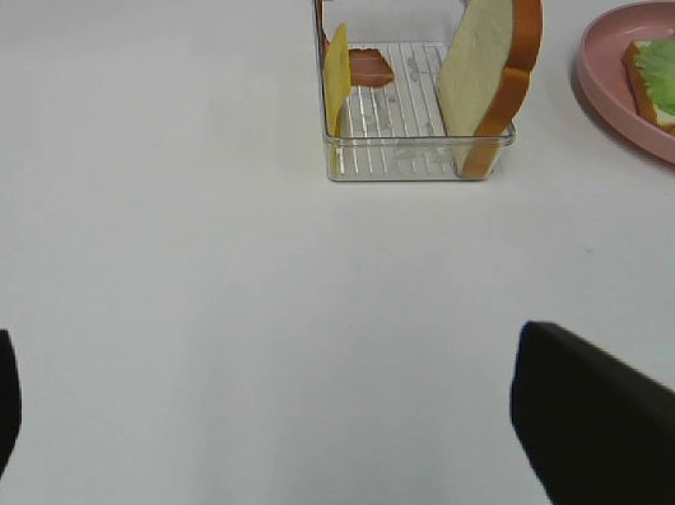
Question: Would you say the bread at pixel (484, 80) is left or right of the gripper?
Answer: right

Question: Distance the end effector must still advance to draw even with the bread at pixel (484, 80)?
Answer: roughly 33.5 centimetres

